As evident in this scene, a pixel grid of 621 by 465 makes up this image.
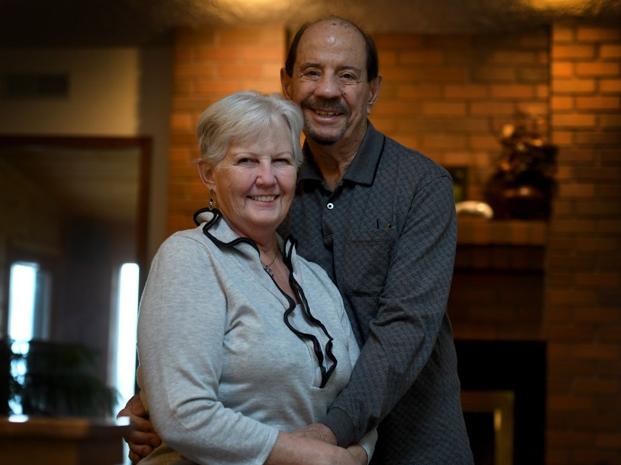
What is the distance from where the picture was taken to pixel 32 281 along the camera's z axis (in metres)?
7.35

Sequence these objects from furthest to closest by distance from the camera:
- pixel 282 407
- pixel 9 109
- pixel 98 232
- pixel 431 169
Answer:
pixel 98 232
pixel 9 109
pixel 431 169
pixel 282 407

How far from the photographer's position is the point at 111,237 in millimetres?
7660

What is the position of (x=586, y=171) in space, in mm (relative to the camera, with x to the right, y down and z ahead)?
(1442, -319, 4609)

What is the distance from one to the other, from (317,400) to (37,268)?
20.5ft

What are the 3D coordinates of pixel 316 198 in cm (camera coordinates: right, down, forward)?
(1, -8, 199)

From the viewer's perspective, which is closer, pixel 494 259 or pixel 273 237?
pixel 273 237

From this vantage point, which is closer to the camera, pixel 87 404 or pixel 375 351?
pixel 375 351

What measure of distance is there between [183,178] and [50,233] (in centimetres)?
327

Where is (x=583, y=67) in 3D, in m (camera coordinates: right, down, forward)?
(1.44, -0.87, 4.65)

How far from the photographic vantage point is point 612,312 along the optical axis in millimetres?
4570

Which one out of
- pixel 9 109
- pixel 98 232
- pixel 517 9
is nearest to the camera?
pixel 517 9

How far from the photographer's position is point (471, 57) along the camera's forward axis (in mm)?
4879

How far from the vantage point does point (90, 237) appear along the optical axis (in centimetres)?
770

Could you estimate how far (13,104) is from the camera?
5265 mm

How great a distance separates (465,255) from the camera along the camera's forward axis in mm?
4593

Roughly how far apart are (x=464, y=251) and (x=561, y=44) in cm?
121

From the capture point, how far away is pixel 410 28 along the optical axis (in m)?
4.78

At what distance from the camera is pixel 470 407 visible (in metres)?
4.73

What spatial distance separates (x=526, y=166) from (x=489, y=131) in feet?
1.50

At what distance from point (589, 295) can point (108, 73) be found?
299 cm

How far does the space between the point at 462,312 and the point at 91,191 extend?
396 cm

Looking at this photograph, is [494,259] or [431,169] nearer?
[431,169]
